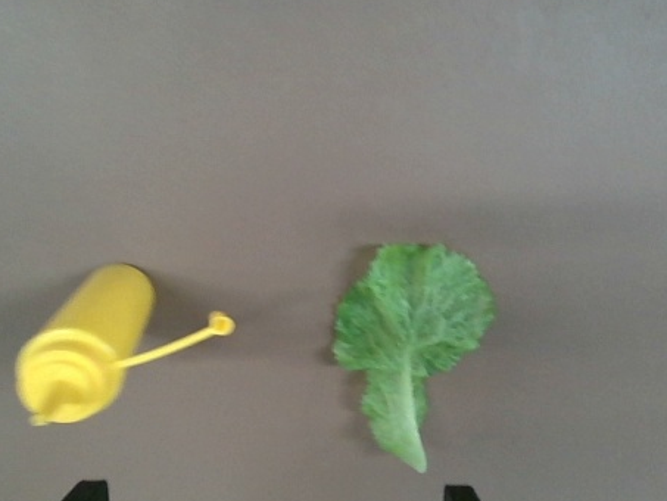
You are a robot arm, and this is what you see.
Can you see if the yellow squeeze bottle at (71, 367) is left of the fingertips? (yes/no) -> Yes.
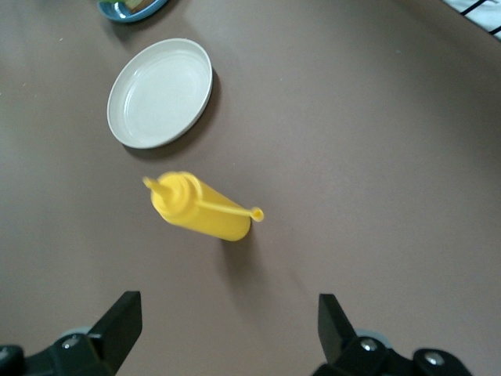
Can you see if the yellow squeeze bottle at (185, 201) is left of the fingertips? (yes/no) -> Yes.
